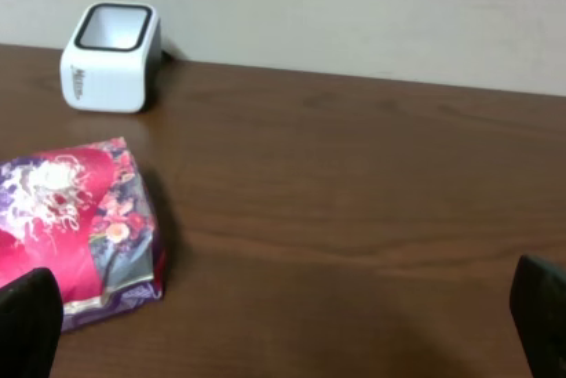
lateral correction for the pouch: left
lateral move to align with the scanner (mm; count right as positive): -172
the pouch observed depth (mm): 248
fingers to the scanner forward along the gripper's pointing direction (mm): 378
